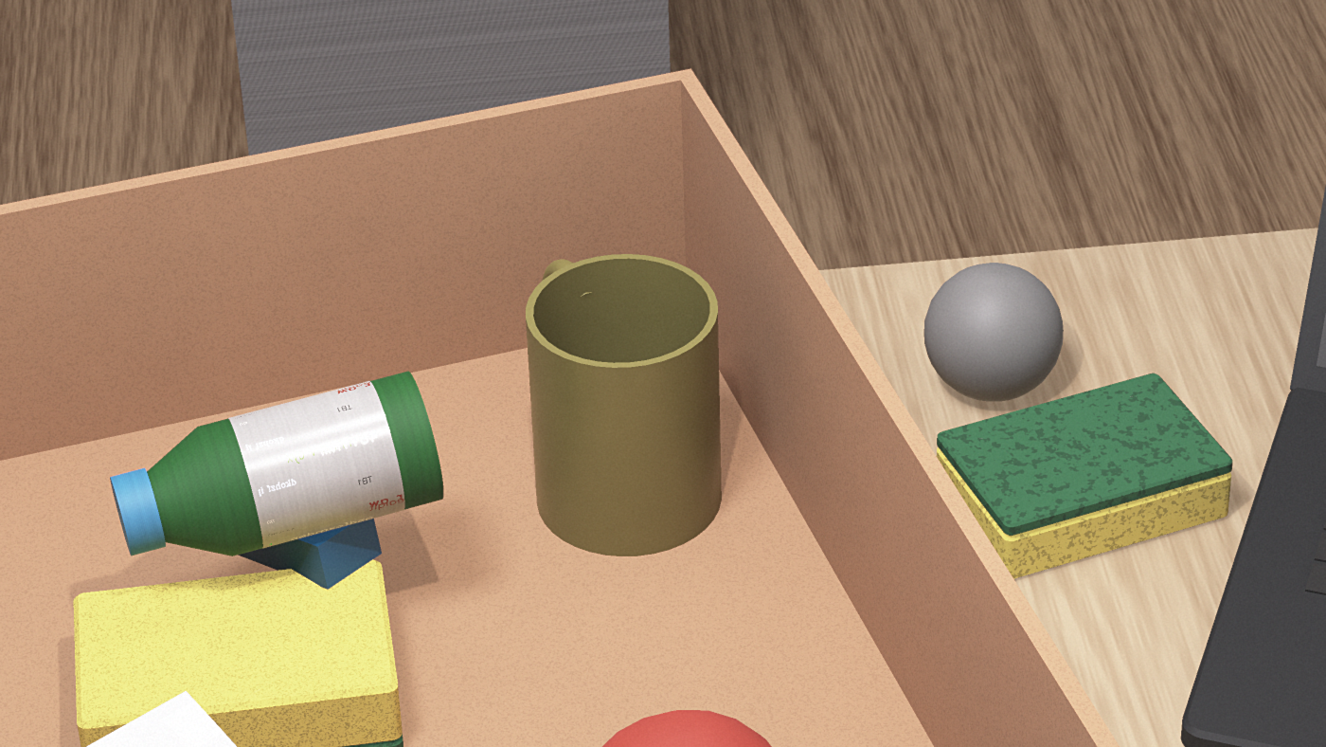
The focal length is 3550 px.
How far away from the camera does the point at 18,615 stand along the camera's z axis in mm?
1361

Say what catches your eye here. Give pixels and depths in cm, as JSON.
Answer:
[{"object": "sponge", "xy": [243, 658], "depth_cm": 128.8}, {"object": "ball", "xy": [994, 332], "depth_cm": 141.9}]

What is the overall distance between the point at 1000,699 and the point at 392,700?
0.737ft

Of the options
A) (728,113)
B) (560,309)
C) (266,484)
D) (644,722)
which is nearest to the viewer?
(644,722)

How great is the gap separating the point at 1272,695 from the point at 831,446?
188 millimetres

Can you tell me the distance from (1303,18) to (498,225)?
159.5 cm

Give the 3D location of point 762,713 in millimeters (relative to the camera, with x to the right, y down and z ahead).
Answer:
(37, 125, 1306)

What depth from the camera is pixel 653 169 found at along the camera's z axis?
1.457 meters

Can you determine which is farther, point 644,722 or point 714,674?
point 714,674

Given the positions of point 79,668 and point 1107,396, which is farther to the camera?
point 1107,396

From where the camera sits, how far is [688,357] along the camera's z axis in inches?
52.51

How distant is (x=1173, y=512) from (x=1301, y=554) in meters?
0.053

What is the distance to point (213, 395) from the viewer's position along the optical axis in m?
1.453

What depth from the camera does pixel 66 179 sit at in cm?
276.8

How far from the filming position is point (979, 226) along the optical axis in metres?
2.686

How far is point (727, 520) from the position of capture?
54.93 inches

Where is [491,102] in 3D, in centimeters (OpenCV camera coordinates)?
(-11.9, -18.8, 246.0)

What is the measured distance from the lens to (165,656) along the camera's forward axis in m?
1.289
